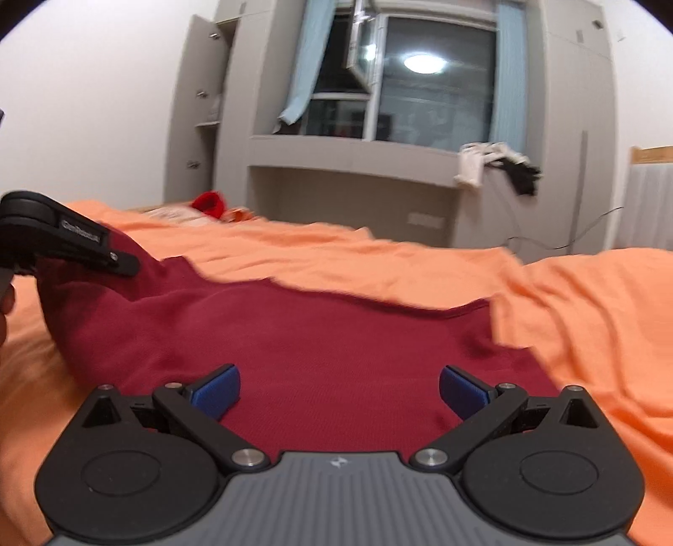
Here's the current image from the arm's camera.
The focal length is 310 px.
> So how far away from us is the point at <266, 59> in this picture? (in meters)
The depth is 1.655 m.
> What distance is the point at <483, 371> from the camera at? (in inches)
The depth is 9.5 in.
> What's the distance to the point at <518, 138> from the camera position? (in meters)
That's 1.750 m.
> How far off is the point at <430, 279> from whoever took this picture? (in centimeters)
The depth is 49.9 cm.
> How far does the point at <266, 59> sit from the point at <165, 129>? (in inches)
Roughly 33.2 in in a straight line.
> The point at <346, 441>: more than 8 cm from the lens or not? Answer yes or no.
Yes
